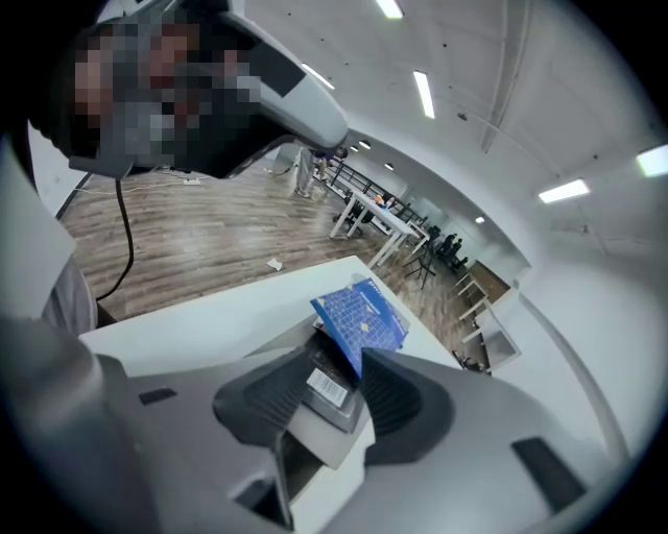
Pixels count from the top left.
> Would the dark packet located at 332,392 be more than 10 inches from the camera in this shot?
no
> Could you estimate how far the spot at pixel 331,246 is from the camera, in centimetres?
roughly 208.7 centimetres
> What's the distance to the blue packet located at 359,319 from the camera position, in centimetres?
roughly 15.3 centimetres
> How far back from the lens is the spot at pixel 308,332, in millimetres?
roughly 146 millimetres
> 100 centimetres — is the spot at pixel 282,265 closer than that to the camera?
no
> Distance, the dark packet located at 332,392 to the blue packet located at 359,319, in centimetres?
roughly 7.2 centimetres
